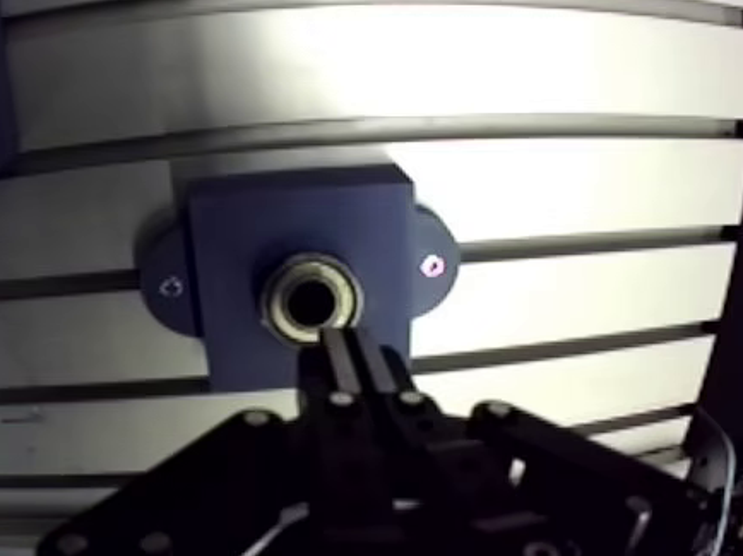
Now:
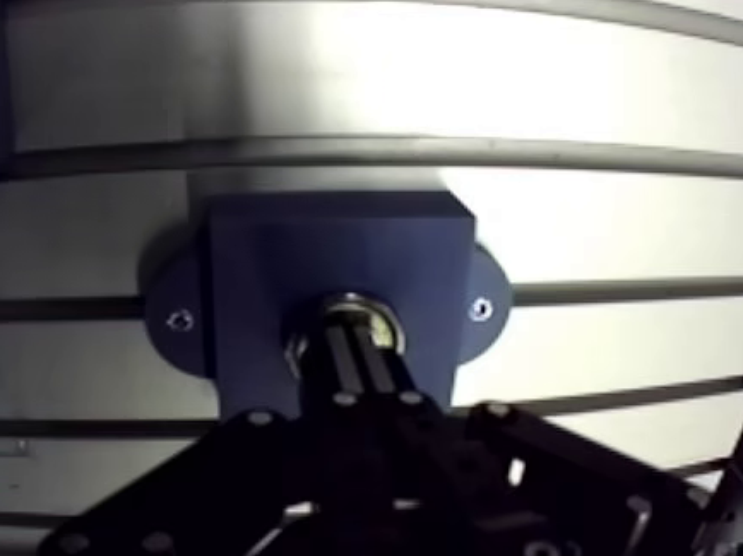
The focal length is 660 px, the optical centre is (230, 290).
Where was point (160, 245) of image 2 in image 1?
[147, 224]
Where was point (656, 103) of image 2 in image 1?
[580, 75]
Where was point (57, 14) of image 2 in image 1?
[50, 34]
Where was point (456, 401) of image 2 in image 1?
[414, 351]
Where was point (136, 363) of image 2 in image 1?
[135, 328]
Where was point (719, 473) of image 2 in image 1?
[688, 418]
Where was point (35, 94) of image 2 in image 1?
[35, 103]
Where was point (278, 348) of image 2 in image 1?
[253, 304]
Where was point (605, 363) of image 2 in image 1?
[556, 313]
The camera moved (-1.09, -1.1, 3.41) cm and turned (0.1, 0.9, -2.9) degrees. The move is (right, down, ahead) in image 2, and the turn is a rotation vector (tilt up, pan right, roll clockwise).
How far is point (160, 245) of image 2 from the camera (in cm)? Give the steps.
In image 1: (147, 224)
Lens distortion: small
Corrected for the turn = (147, 224) rotated by (-0.1, -0.9, 2.9) degrees = (140, 221)
Shift in y = 221 - 245 = -24 px
Pixels from centre = 221 - 290 = -69 px
Depth = (focal length × move down - pixels from centre × move ahead) / shift = (660 × (-1.1) - (-69) × 3.41) / (-24) = (-726 - (-235.29)) / (-24) = -490.71 / (-24) = 20.4 cm
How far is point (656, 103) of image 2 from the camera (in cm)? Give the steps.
In image 1: (580, 75)
Lens distortion: too large to triangulate
Estimated depth ≈ 18.0 cm
